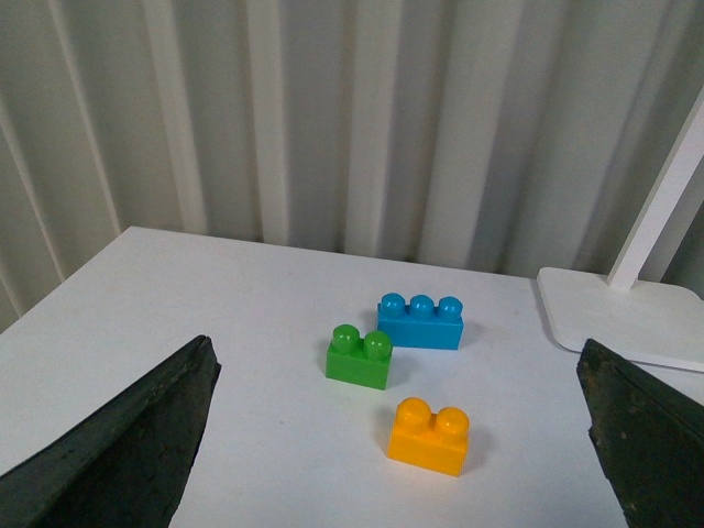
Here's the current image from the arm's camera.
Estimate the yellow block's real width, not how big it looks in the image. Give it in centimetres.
6 cm.

